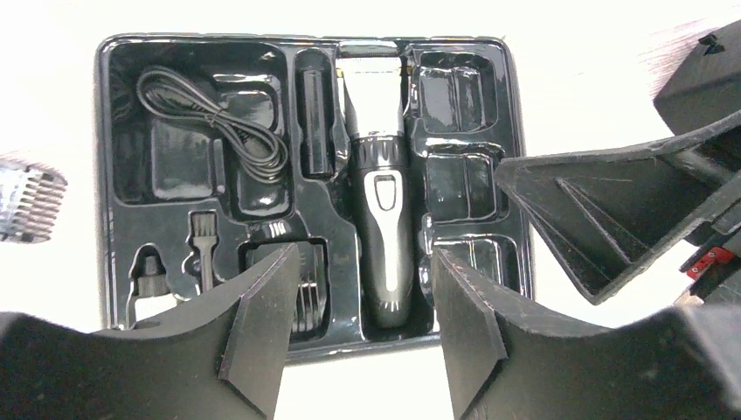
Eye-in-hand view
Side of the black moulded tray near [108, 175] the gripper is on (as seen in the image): right
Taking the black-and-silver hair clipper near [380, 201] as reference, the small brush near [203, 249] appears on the left side in the photo.
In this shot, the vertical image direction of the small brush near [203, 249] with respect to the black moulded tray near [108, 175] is down.
